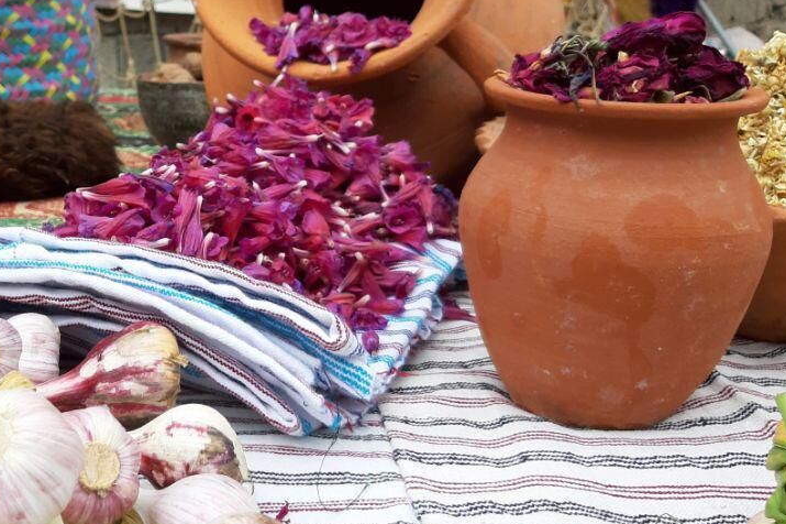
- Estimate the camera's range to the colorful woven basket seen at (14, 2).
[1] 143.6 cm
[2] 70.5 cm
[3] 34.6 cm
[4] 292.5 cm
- 1
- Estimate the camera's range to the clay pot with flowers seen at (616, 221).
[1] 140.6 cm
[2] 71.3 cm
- 2
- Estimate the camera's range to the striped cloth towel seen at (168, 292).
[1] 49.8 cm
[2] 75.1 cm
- 2
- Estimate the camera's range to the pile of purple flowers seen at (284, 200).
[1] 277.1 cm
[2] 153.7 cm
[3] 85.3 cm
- 3
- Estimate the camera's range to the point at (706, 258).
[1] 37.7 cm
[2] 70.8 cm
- 2
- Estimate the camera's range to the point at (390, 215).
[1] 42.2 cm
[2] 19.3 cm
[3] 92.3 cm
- 3
